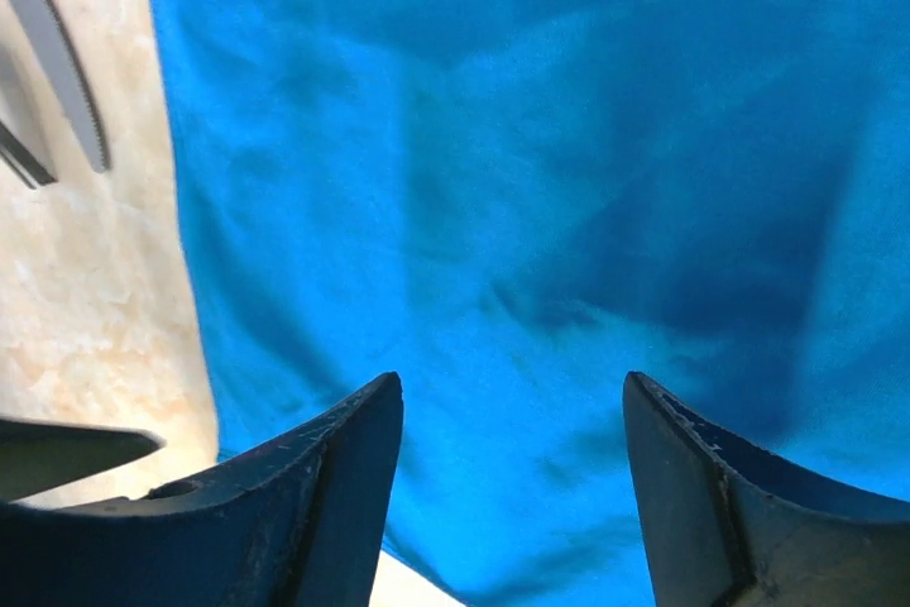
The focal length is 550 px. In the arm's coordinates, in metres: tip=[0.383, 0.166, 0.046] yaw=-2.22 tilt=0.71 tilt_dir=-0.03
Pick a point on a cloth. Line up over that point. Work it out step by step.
Cloth: at (528, 196)
Spot straight below the gripper: (551, 350)
Gap right in the picture: about -0.007 m
Gap up in the picture: about 0.047 m
Picture right, in the arm's axes = (cos(yaw), sin(yaw)) = (cos(-2.22), sin(-2.22)) = (-0.605, -0.797)
Picture up, in the arm's axes = (-sin(yaw), cos(yaw)) = (0.797, -0.605)
Move = gap right * picture right + gap up * picture up = -0.007 * (-0.605, -0.797) + 0.047 * (0.797, -0.605) = (0.042, -0.023) m
Target = tip + move = (0.383, 0.166) + (0.042, -0.023) = (0.425, 0.143) m
Length of the move = sqrt(0.042^2 + (-0.023)^2) = 0.048 m
Lined up to begin with (within 0.02 m)? 0.048 >= 0.02, so no
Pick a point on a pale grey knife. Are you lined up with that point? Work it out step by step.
Pale grey knife: at (60, 47)
Spot straight below the gripper: (551, 350)
Gap right in the picture: about -0.224 m
Gap up in the picture: about 0.098 m
Picture right, in the arm's axes = (cos(yaw), sin(yaw)) = (cos(-2.22), sin(-2.22)) = (-0.605, -0.797)
Picture up, in the arm's axes = (-sin(yaw), cos(yaw)) = (0.797, -0.605)
Move = gap right * picture right + gap up * picture up = -0.224 * (-0.605, -0.797) + 0.098 * (0.797, -0.605) = (0.214, 0.119) m
Target = tip + move = (0.383, 0.166) + (0.214, 0.119) = (0.597, 0.285) m
Length of the move = sqrt(0.214^2 + 0.119^2) = 0.245 m
Lined up (within 0.02 m)? 0.245 >= 0.02, so no
